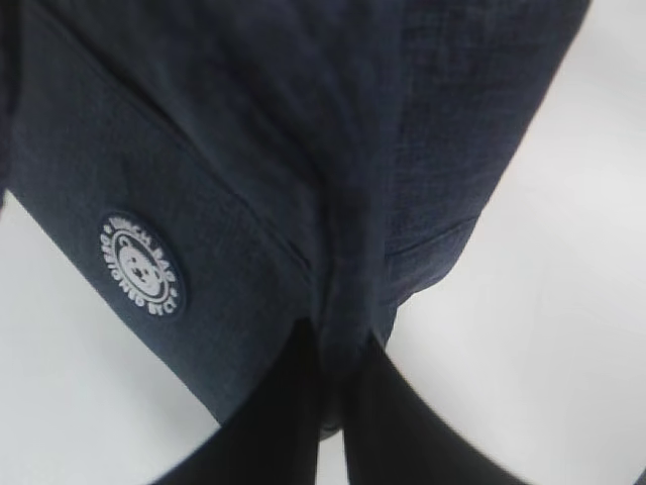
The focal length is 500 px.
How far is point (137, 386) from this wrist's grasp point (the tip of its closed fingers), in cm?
14.9

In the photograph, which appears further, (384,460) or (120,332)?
(120,332)

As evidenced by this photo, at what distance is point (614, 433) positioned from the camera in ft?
0.869

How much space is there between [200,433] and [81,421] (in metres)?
0.053

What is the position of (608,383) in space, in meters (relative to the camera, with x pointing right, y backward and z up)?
(0.155, -0.272, -0.085)

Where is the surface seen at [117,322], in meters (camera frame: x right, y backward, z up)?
(-0.098, -0.239, -0.046)

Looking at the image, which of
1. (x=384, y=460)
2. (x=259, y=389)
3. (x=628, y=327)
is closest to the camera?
(x=384, y=460)

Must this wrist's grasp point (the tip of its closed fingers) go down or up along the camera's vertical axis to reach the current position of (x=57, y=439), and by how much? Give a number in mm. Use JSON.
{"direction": "down", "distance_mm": 59}

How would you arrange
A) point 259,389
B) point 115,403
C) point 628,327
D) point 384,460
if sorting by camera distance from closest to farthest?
point 384,460 < point 259,389 < point 115,403 < point 628,327

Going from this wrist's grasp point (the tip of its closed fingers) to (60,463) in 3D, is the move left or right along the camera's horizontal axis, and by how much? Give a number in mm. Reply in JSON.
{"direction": "left", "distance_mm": 118}

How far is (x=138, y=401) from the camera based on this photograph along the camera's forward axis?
23.1cm

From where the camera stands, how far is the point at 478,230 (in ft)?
0.929

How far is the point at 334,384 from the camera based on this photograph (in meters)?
0.097

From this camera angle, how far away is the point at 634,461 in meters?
0.263

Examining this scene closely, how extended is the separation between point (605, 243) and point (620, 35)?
0.493 ft

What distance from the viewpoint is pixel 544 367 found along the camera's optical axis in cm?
26.8

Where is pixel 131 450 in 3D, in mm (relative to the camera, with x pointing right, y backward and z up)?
(-86, -226, -101)

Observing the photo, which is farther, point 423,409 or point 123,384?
point 123,384

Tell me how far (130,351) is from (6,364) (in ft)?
0.175

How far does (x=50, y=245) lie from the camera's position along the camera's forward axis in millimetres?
242

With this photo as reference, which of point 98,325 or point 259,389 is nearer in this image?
point 259,389

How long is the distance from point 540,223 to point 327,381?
234mm

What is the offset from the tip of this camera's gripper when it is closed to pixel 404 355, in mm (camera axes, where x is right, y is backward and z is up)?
(39, -137, -32)

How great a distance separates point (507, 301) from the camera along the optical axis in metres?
0.274

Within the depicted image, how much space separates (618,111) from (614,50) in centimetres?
4.7

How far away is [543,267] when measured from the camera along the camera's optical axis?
283mm

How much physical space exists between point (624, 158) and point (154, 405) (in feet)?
1.000
